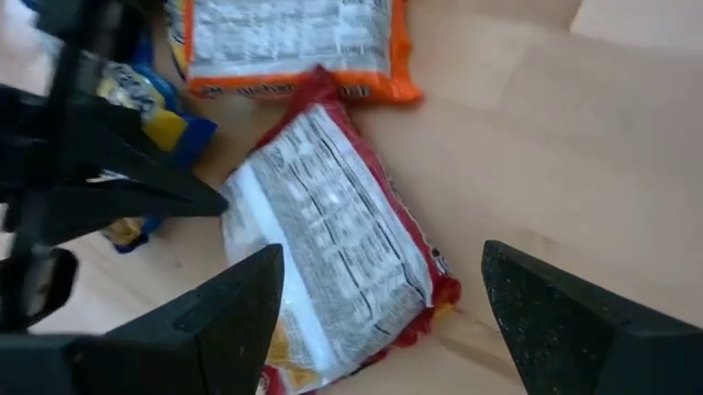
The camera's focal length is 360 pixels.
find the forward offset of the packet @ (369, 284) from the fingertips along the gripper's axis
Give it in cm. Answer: 3.8
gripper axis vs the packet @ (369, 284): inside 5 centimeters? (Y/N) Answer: Y
